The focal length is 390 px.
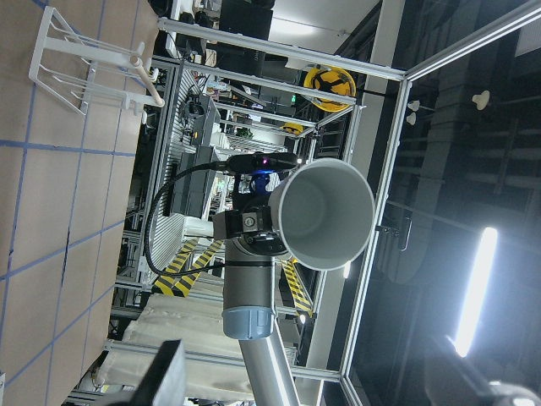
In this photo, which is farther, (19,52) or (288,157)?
(19,52)

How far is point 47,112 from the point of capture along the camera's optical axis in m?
0.751

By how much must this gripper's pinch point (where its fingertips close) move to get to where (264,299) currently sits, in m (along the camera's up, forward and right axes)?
(-0.074, 0.386, -0.025)

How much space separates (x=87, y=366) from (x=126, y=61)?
106.1 centimetres

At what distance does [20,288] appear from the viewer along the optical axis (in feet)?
2.532

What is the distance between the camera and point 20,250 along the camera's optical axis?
74.7 cm

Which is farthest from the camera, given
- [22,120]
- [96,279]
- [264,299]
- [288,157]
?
[96,279]

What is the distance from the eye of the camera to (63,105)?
0.812 metres

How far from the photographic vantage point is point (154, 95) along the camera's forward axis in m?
0.855

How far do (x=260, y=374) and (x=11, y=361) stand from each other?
21.18 inches

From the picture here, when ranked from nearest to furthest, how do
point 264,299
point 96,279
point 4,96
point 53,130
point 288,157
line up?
1. point 288,157
2. point 264,299
3. point 4,96
4. point 53,130
5. point 96,279

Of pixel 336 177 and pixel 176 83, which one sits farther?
pixel 176 83

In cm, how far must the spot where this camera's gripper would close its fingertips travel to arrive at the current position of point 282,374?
51.7

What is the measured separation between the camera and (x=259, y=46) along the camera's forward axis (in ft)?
4.555

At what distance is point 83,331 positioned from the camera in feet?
3.916

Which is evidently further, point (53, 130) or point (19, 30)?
point (53, 130)

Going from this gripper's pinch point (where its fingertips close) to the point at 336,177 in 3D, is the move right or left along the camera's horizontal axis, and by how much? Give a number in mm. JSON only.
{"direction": "right", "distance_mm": 55}

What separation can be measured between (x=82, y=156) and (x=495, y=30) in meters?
1.037

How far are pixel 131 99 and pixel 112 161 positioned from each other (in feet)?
1.239

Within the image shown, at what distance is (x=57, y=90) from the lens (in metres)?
0.771

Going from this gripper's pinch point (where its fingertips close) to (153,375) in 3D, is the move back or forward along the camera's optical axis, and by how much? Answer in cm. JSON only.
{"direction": "back", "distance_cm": 4.2}

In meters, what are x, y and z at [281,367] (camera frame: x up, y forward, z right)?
(-0.263, 0.634, 0.015)

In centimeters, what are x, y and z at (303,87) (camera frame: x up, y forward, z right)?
(60.1, 201.4, 15.9)

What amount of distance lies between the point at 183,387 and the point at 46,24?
0.748 meters

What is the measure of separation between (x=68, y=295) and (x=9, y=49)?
653mm

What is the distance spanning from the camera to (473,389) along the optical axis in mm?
110

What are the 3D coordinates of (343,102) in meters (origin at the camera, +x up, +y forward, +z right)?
(0.530, 2.043, 0.368)
